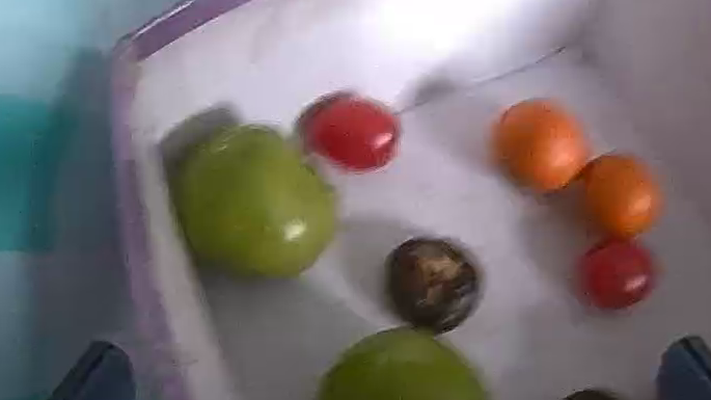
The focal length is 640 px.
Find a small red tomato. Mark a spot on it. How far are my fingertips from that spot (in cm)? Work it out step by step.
Where the fingertips would meet: pixel (396, 337), depth ~ 13.1 cm
Small red tomato: pixel (617, 270), depth ~ 28.6 cm
Ahead = object depth - fingertip depth = 28.6 - 13.1 = 15.5 cm
Right of the fingertips ~ 10.3 cm
Down from the fingertips ~ 1.2 cm
Straight-line distance = sqrt(ahead**2 + right**2 + down**2) = sqrt(15.5**2 + 10.3**2 + 1.2**2) = 18.6 cm
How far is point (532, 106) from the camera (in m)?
0.32
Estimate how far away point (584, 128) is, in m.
0.35
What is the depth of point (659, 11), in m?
0.29
